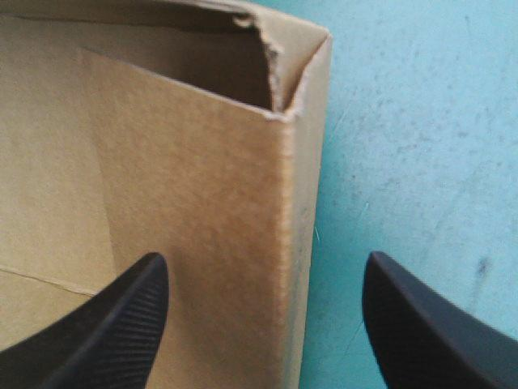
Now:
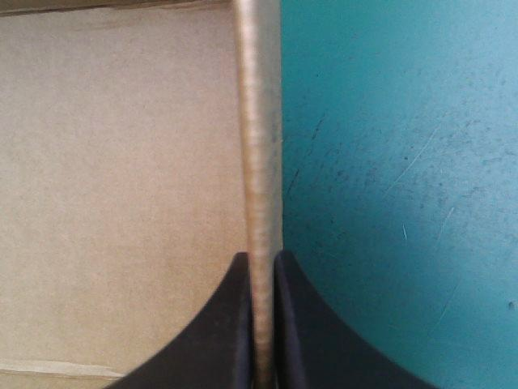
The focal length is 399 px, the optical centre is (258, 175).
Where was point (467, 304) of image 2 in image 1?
hidden
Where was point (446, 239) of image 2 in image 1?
[362, 239]
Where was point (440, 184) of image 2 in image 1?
[353, 176]
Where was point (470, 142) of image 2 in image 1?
[383, 127]
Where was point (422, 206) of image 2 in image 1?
[335, 202]
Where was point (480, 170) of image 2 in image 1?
[394, 160]
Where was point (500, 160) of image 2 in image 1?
[415, 147]
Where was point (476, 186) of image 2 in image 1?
[391, 178]
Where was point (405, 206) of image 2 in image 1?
[316, 203]
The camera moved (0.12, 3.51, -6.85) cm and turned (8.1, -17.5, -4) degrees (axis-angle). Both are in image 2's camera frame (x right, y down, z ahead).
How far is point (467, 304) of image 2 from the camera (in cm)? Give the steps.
Same point in image 1: hidden, so can't triangulate
Depth by eye ≈ 26.2 cm
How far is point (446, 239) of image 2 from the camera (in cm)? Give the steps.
Same point in image 1: (362, 239)
Lens distortion: small
Corrected for the turn = (362, 239) rotated by (-8.1, 17.5, 4) degrees = (508, 326)
Parallax in y = 326 - 239 = 87 px
Pixels from centre = 326 - 175 = 151 px
Depth = (focal length * move down - pixels from centre * move ahead) / parallax = (399 * 3.51 - 151 * (-6.85)) / 87 = (1400.49 - (-1034.35)) / 87 = 2434.84 / 87 = 28.0 cm
